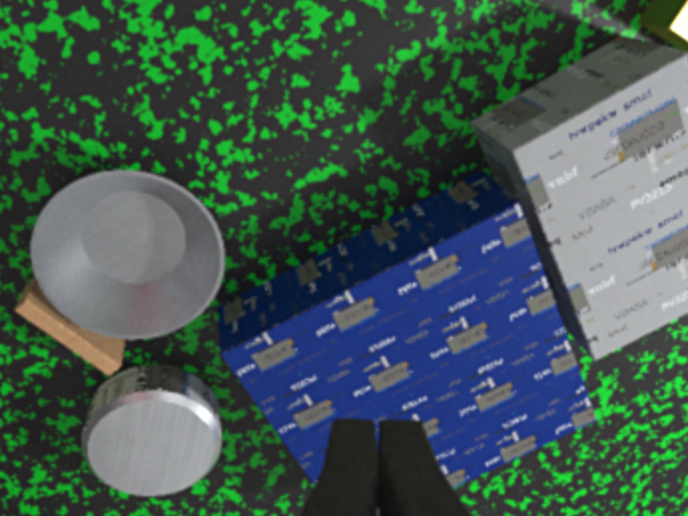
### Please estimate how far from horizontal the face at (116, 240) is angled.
About 0 degrees

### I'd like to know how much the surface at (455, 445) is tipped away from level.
About 0 degrees

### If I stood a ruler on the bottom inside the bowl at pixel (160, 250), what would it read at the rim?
About 3 cm

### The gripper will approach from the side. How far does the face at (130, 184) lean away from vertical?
About 38 degrees

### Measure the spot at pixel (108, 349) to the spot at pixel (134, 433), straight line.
About 6 cm

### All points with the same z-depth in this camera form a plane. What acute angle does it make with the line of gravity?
About 61 degrees

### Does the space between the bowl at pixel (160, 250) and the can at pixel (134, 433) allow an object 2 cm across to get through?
Yes

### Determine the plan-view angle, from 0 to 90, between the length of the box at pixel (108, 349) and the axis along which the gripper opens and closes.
About 48 degrees

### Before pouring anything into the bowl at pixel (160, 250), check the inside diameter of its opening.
About 10 cm

